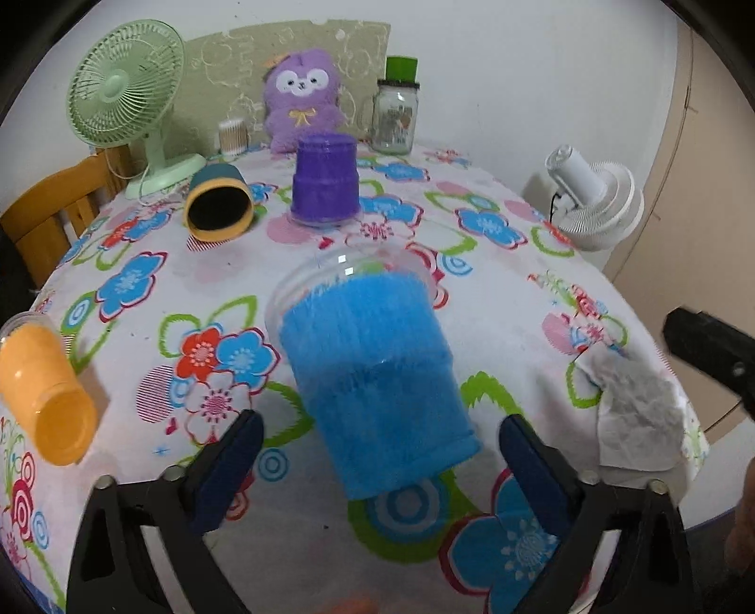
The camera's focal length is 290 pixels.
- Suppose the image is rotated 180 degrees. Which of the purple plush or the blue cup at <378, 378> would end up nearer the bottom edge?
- The purple plush.
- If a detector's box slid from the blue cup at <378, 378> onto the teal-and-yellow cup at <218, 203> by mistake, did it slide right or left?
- Left.
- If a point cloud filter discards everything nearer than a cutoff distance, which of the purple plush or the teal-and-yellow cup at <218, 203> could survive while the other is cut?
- The purple plush.
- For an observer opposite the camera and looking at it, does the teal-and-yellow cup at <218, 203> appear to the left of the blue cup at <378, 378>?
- No.
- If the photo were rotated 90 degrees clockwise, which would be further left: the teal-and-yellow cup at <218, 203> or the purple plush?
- The teal-and-yellow cup.
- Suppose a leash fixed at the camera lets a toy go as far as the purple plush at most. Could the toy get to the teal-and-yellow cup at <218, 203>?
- Yes.
